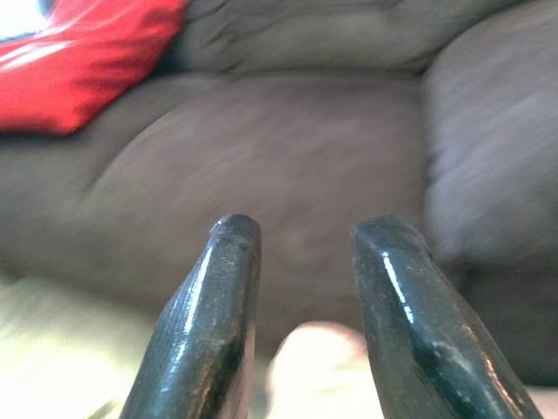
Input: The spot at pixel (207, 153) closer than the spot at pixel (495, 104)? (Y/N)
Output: N
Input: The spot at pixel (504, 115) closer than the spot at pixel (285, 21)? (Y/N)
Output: Y
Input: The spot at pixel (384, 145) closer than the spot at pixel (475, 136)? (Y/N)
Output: N
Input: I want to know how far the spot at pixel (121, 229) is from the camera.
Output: It's 48.1 cm away.
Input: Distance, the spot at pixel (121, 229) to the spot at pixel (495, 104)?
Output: About 46.7 cm, straight-line.
